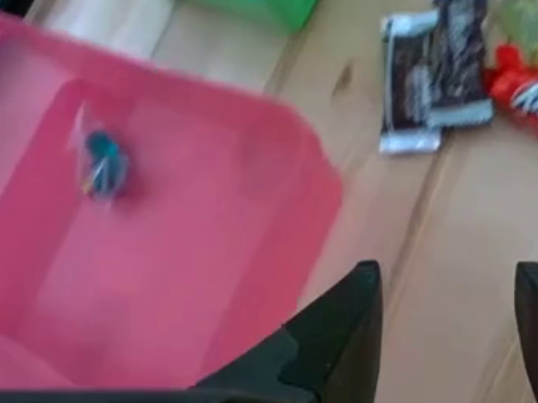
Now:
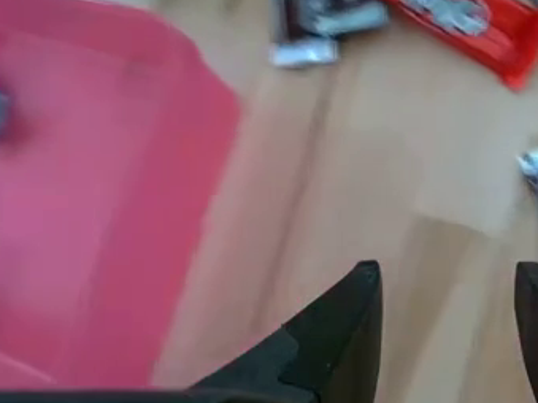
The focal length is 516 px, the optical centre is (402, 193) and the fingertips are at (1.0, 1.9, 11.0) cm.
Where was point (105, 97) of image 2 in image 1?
[219, 167]
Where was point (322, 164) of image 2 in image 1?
[421, 251]
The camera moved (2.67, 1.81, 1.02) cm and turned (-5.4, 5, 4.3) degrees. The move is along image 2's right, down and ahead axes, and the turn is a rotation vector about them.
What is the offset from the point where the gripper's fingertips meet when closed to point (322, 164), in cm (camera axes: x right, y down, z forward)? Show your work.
Match in image 1: (421, 251)
Lens distortion: small
With the camera's turn undone = (421, 251) rotated by (5.4, -5, -4.3) degrees = (378, 202)
Shift in x = 378 - 322 = 56 px
Pixels from centre = 378 - 402 = -24 px
Depth = (focal length × move right - pixels from centre × move ahead) / shift = (516 × 2.67 - (-24) × 1.02) / 56 = (1377.72 - (-24.48)) / 56 = 1402.2 / 56 = 25.0 cm
Right of the camera = (x - centre x) × depth / focal length = (322 - 402) × 25.0 / 516 = -3.9 cm
Down from the camera = (y - centre y) × depth / focal length = (164 - 193) × 25.0 / 516 = -1.4 cm
Offset = (right, down, depth) - fingertips = (-3.9, -1.4, 25.0) - (1.0, 1.9, 11.0) = (-4.9, -3.3, 14.0) cm
If I closed now, would that point be between the fingertips? no
